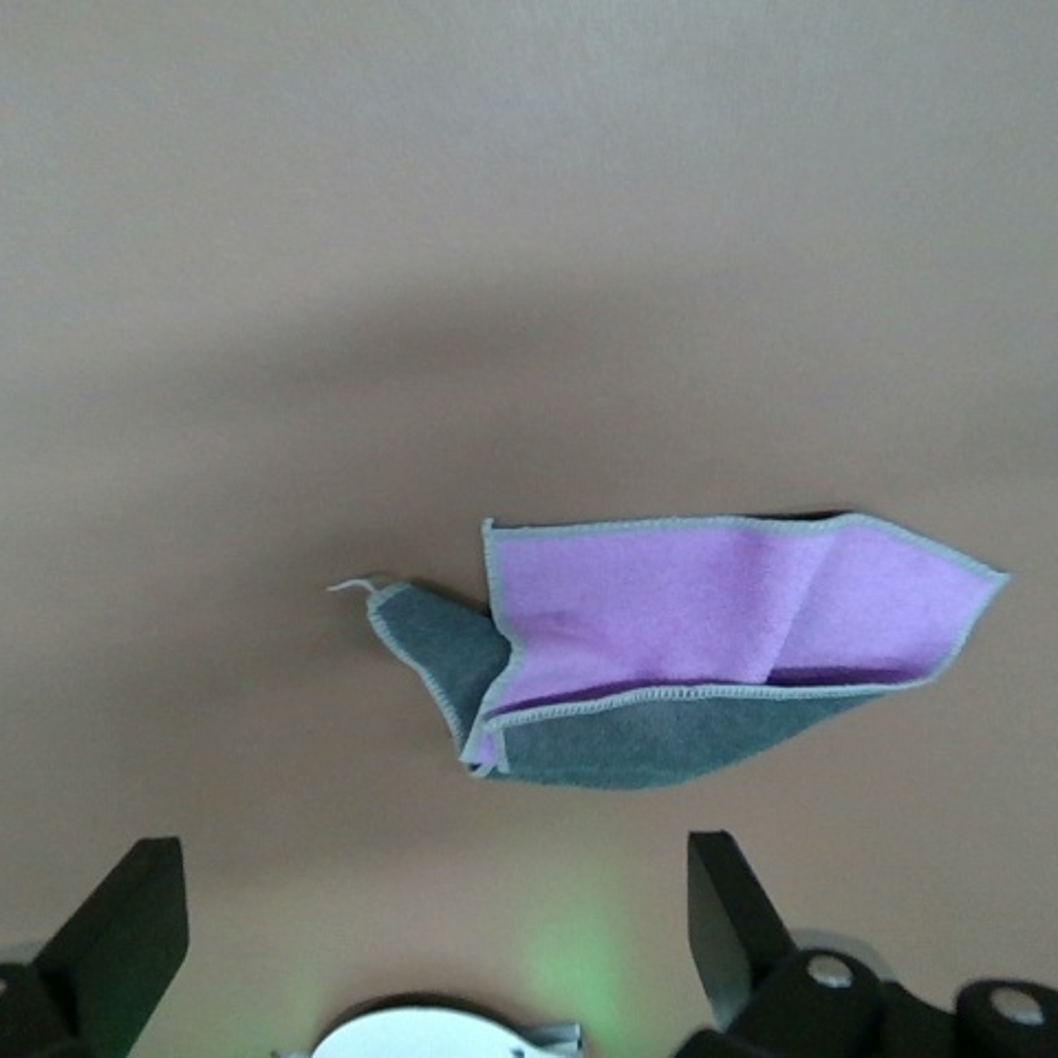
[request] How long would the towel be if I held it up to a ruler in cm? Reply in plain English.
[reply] Maybe 25.1 cm.
